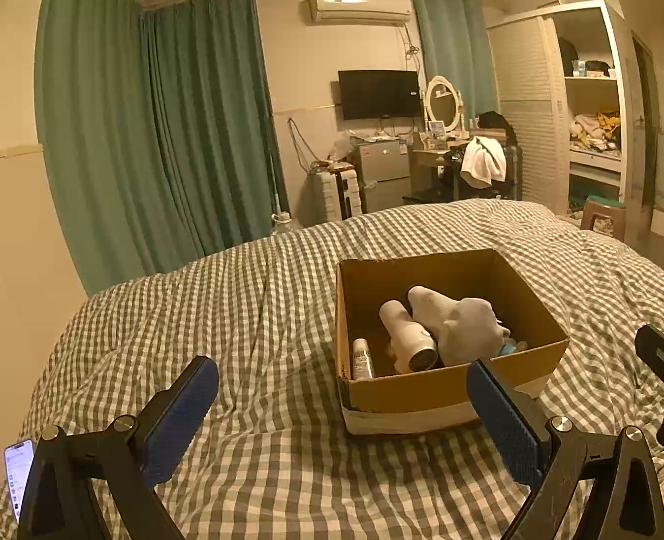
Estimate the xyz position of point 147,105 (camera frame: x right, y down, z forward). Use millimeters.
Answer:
(-1404, -1240, 1734)

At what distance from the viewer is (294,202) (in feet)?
8.086

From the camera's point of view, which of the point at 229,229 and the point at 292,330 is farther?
the point at 229,229

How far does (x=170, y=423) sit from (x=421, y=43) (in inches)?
122.61

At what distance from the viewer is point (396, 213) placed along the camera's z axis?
75.0cm

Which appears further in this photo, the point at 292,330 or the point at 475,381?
the point at 292,330

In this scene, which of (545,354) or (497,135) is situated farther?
(497,135)

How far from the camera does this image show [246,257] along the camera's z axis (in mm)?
701

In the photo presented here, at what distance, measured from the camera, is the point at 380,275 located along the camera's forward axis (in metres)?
0.375

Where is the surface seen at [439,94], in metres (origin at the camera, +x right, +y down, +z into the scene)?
(0.972, -1.618, 2.325)

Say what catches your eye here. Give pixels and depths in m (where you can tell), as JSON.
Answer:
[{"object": "open cardboard box", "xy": [452, 389], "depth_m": 0.218}, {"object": "white sock", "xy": [457, 325], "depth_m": 0.273}, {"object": "small white bottle", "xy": [362, 358], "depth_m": 0.346}, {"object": "white hair dryer", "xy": [405, 335], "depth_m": 0.301}, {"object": "phone", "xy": [19, 473]}, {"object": "checked bed cover", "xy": [255, 320], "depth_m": 0.499}]

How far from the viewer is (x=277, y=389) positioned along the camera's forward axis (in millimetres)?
335

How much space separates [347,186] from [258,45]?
1410mm

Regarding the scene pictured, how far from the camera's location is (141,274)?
1340 mm

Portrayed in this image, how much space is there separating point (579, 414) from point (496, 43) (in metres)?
3.384

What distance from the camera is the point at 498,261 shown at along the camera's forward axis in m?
0.352

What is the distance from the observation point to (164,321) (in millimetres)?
480

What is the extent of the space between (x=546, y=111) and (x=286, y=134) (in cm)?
232.5
